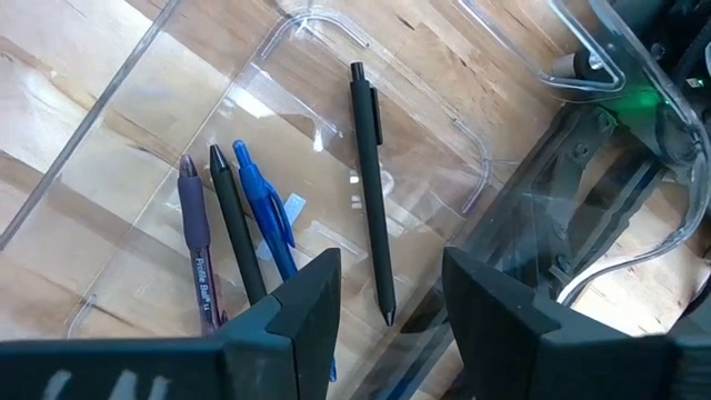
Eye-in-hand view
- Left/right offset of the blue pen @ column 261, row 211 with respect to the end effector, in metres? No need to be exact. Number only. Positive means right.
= -0.06
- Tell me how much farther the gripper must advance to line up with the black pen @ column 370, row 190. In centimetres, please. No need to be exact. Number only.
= 9
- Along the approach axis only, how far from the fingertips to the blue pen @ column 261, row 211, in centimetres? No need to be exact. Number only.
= 7
